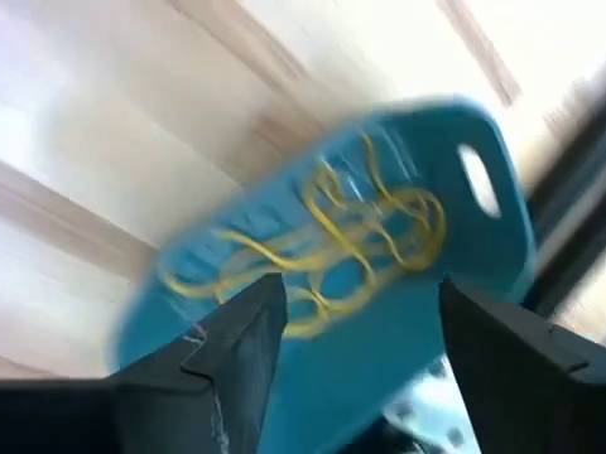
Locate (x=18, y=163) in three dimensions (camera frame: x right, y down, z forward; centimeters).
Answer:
(-10.4, -2.3, 15.6)

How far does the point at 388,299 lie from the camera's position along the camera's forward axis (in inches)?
8.58

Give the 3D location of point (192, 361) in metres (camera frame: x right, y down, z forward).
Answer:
(-0.017, 0.020, 0.063)

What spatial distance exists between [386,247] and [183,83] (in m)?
0.123

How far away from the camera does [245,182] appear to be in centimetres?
18.4

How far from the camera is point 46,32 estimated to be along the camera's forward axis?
14.5cm

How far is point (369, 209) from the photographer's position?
0.201m

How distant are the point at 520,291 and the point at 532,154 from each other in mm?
92

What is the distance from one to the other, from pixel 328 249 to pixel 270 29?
0.101 m

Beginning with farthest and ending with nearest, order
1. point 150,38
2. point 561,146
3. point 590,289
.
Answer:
point 590,289, point 561,146, point 150,38

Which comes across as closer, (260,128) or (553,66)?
(260,128)

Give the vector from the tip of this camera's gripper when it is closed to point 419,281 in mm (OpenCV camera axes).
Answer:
(45, 11, 107)

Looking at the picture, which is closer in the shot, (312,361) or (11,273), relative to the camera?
(11,273)

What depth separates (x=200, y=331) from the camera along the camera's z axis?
74 millimetres

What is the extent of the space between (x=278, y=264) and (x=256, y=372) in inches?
4.66

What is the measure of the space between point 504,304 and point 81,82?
0.157m

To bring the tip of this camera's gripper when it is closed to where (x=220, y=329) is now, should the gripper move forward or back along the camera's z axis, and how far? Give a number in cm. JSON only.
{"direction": "back", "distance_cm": 3.5}

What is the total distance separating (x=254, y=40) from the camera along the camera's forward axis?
6.50 inches

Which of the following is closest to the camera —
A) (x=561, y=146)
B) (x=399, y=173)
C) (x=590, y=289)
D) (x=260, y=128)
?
(x=260, y=128)

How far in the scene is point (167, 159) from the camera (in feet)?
0.560

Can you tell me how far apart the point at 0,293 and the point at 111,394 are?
0.170 metres

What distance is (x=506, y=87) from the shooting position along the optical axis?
208 mm

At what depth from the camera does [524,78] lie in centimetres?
20.9

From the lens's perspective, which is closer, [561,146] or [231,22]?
[231,22]

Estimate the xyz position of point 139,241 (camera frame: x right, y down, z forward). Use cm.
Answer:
(-6.9, 0.6, 17.9)

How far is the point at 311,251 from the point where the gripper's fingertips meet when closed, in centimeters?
9.3

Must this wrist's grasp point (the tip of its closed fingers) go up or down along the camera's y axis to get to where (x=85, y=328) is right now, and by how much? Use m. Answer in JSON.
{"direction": "down", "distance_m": 0.026}
